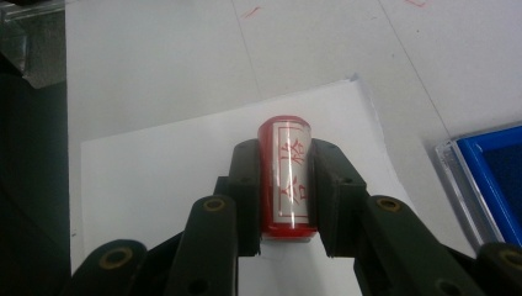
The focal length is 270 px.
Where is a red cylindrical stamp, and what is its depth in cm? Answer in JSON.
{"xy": [285, 138], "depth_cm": 9.6}
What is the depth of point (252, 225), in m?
0.078
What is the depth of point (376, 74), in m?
0.154
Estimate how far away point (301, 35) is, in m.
0.164
